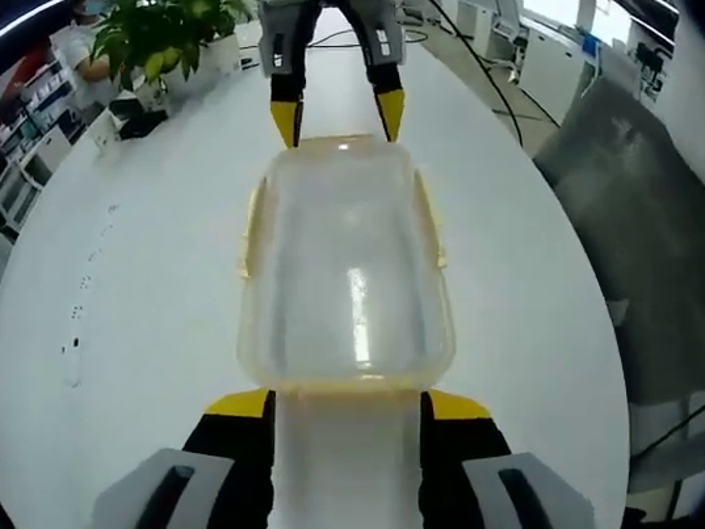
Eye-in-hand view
Length of the straight line joining point 234,74 and point 457,46? Report lengths in centimeters. Roughly is fine. Digits only. Answer: 374
Length of the straight line joining point 487,202 and point 531,75? Report lengths in centimeters. Roughly is fine. Digits only. Answer: 274
Length of the straight line joining point 436,298 and point 566,159? Report lengths in centimeters. Roughly is fine. Digits only. Answer: 28
